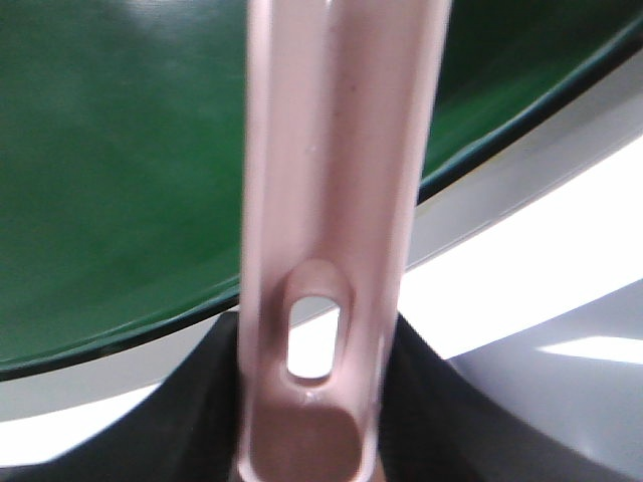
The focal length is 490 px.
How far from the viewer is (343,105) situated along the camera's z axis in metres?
0.101

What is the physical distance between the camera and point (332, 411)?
79 mm

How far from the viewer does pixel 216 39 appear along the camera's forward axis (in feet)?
0.567

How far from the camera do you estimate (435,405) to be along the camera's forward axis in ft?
0.247

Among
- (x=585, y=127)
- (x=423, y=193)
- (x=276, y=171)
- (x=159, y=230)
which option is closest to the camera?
(x=276, y=171)

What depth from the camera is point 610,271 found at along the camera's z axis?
0.175 metres

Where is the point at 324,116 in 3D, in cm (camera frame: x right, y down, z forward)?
(0.3, -2.1, 10.1)

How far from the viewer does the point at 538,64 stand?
0.560ft

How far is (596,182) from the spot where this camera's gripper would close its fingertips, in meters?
0.101

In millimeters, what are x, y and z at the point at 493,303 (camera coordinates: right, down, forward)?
(72, 33, 193)

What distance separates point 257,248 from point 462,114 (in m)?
0.116

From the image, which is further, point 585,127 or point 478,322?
point 478,322

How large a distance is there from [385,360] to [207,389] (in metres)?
0.036

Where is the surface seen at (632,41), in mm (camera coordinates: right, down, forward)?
(104, -56, 159)

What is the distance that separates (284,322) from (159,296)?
180mm

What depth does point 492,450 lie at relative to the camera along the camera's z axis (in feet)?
0.208

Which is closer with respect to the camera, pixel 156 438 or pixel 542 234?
pixel 156 438

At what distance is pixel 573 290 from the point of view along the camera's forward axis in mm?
184

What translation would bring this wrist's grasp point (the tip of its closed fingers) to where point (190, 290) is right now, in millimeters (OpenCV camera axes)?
(-63, 9, 147)

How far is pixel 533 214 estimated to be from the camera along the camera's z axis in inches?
6.38

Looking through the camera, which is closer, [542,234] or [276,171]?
[276,171]

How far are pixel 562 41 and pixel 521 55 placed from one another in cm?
1.3

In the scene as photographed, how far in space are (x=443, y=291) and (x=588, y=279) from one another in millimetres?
50

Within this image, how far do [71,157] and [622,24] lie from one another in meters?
0.210

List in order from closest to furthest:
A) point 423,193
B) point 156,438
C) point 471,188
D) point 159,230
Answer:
point 156,438
point 471,188
point 423,193
point 159,230

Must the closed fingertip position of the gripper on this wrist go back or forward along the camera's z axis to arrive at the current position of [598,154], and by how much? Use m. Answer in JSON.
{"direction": "forward", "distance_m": 0.028}

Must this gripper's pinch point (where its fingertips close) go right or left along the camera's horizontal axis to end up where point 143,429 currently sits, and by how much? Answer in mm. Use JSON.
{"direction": "left", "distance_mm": 23}
